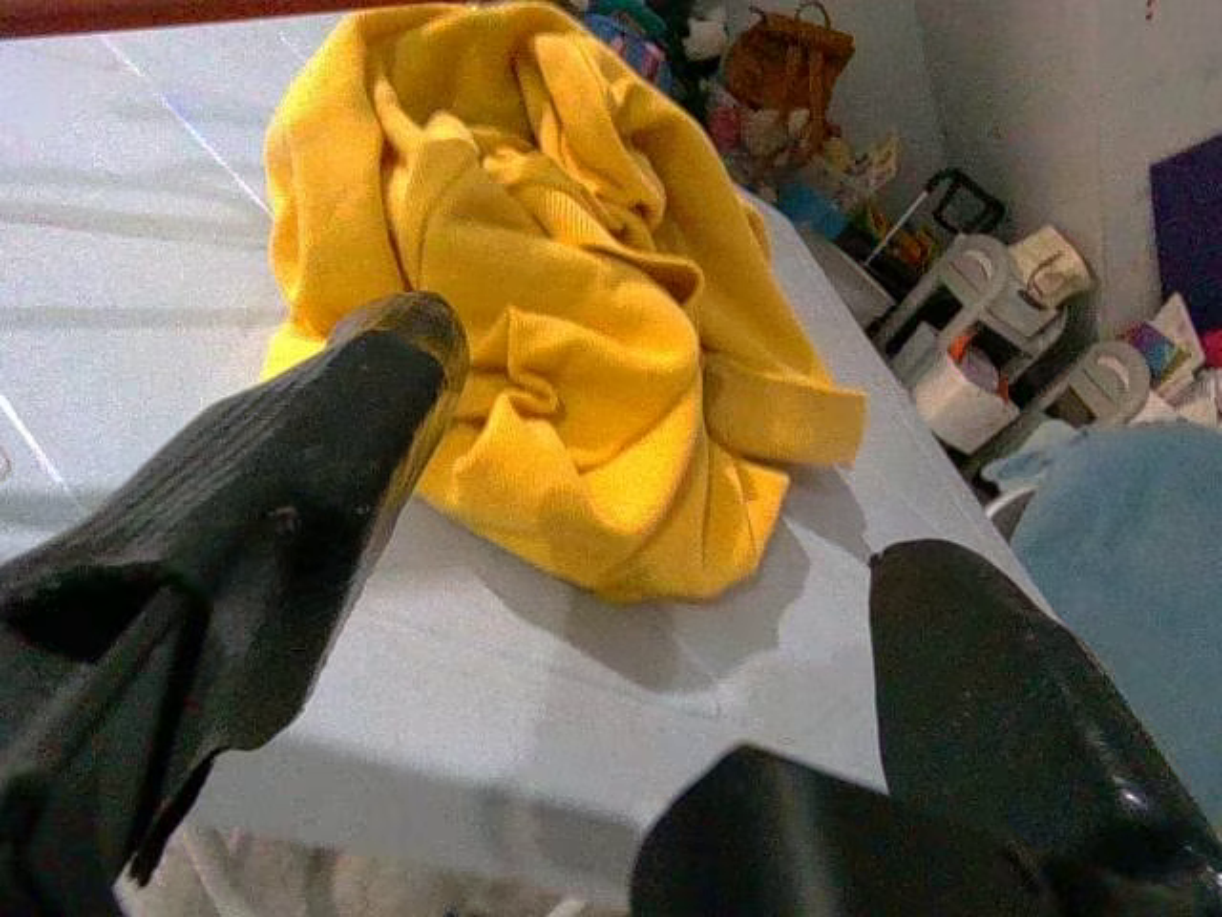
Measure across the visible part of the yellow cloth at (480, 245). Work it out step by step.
Physical span ≈ 18.2 cm
Endpoints: (289, 92), (784, 489)
Span in the image = √((784 - 289)² + (489 - 92)²) = 635 px
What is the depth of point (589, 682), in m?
0.185
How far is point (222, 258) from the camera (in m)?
0.248
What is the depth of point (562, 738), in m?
0.171
